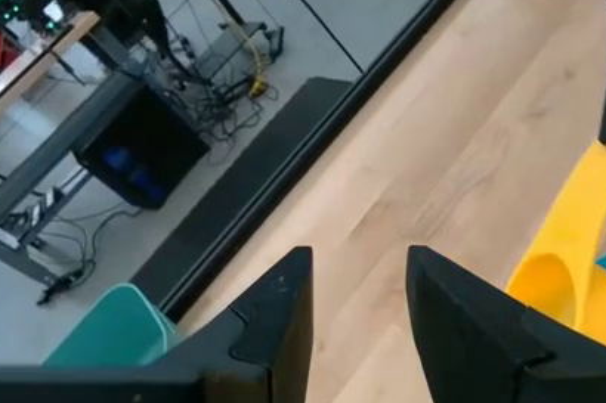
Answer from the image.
Relative to the jaws, the side-to-side position of the smooth yellow plastic measuring cup at column 560, row 284 is ninety-one millimetres right.
The end-effector-frame vertical offset from the gripper line to the smooth yellow plastic measuring cup at column 560, row 284 comes out to forty-seven millimetres down.
The approach-axis offset between the TCP and the smooth yellow plastic measuring cup at column 560, row 284 is seventy-four millimetres.
